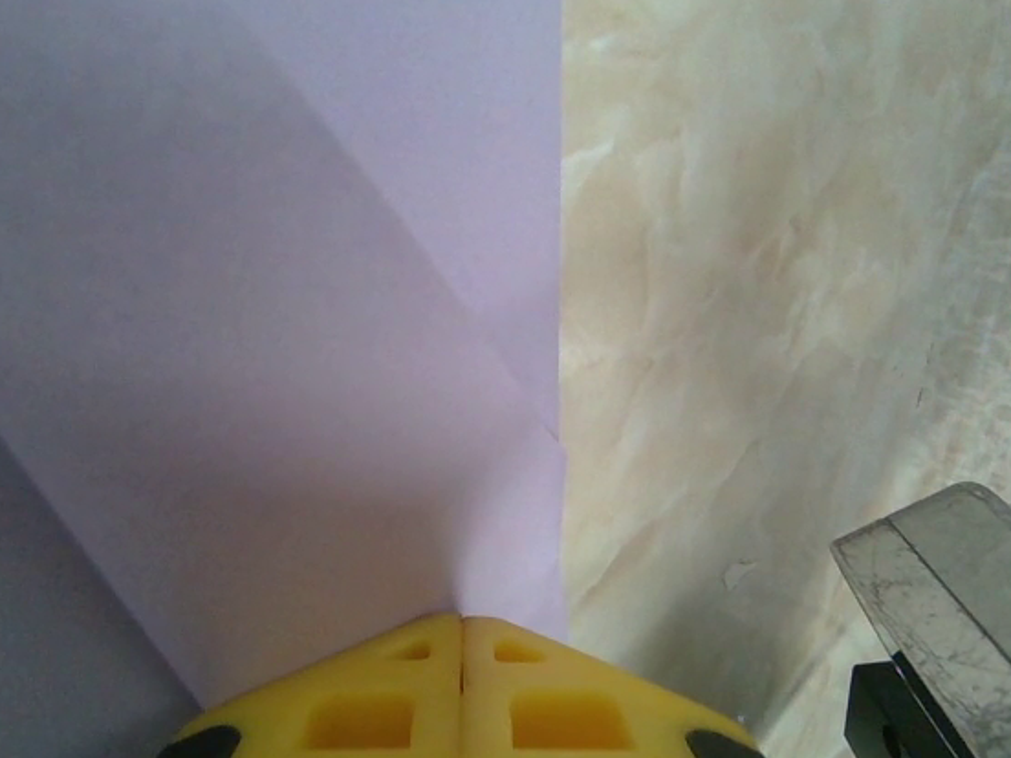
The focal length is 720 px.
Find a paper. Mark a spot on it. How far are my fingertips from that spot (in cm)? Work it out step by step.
Where the fingertips would meet: pixel (461, 653), depth ≈ 9.4 cm
Paper: pixel (220, 352), depth ≈ 6.5 cm
Ahead = object depth - fingertip depth = 6.5 - 9.4 = -2.9 cm
Right of the fingertips ≈ -2.2 cm
Down from the fingertips ≈ -3.8 cm
Straight-line distance = sqrt(ahead^2 + right^2 + down^2) = sqrt((-2.9)^2 + (-2.2)^2 + (-3.8)^2) = 5.3 cm
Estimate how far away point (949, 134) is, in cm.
18.6
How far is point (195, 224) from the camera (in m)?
0.061
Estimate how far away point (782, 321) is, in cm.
14.3
